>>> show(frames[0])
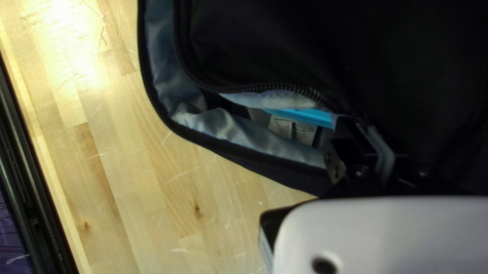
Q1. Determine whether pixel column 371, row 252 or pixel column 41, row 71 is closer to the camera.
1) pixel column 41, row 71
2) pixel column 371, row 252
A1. 2)

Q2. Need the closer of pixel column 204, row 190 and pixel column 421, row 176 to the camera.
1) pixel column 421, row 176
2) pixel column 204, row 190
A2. 1)

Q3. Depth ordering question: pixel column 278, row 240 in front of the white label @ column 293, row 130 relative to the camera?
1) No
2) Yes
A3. 2)

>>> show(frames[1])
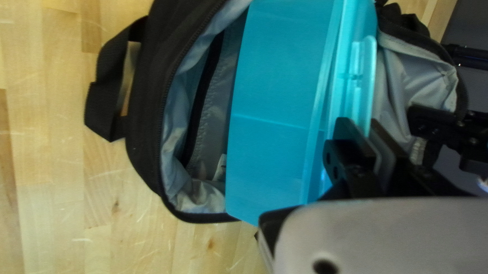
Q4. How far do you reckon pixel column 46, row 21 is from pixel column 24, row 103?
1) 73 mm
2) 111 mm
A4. 1)

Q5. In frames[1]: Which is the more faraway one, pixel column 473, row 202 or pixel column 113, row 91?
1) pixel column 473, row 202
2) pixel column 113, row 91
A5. 2)

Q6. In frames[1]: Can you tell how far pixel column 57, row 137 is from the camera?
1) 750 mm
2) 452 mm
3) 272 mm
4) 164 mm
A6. 3)

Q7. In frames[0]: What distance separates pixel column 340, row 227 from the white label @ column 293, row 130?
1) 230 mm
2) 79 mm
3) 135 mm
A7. 1)

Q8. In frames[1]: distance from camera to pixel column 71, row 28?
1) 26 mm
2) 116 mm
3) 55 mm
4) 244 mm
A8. 4)

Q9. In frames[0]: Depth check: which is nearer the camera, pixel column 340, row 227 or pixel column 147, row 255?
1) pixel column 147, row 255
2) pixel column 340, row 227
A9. 2)

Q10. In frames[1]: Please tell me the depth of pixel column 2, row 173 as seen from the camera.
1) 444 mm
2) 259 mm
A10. 2)

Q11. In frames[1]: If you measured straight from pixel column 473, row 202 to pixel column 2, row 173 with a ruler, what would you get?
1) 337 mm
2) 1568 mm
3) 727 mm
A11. 1)

